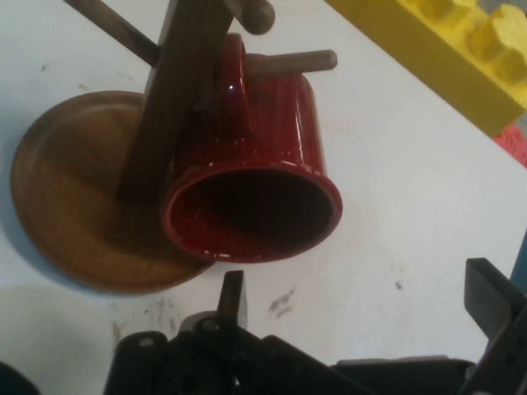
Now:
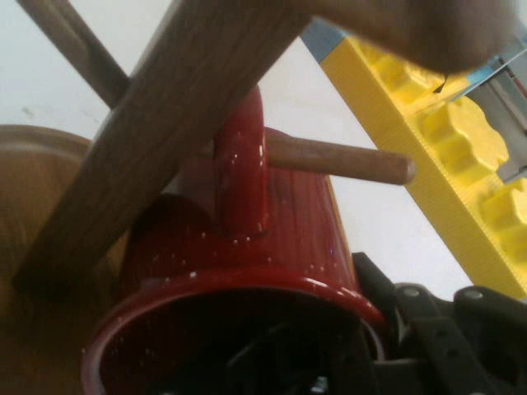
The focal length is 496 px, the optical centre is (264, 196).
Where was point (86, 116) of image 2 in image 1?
[121, 76]
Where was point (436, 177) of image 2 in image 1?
[422, 29]
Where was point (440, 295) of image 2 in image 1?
[430, 127]
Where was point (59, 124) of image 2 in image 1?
[105, 86]
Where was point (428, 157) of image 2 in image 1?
[410, 14]
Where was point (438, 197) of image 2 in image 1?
[428, 48]
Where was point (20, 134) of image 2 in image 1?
[87, 100]
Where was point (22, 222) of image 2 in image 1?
[111, 157]
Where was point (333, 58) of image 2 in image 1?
out of view
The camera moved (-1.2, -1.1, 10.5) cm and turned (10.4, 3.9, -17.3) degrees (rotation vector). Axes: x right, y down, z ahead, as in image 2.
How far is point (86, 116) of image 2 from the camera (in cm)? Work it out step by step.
In image 1: (121, 76)
Lens distortion: small
Corrected for the turn = (121, 76) rotated by (-10.4, -3.9, 17.3) degrees = (118, 124)
Parallax in x = 118 - 86 = 32 px
Pixels from centre = 118 - 264 = -146 px
Depth = (focal length · move right - pixels from centre · move ahead) / parallax = (496 · (-1.2) - (-146) · 10.5) / 32 = (-595.2 - (-1533)) / 32 = 937.8 / 32 = 29.3 cm
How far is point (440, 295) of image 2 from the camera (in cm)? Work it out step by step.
In image 1: (430, 127)
Lens distortion: small
Corrected for the turn = (430, 127) rotated by (-10.4, -3.9, 17.3) degrees = (393, 263)
Parallax in x = 393 - 440 = -47 px
Pixels from centre = 393 - 264 = 129 px
Depth = (focal length · move right - pixels from centre · move ahead) / parallax = (496 · (-1.2) - 129 · 10.5) / (-47) = (-595.2 - 1354.5) / (-47) = -1949.7 / (-47) = 41.5 cm
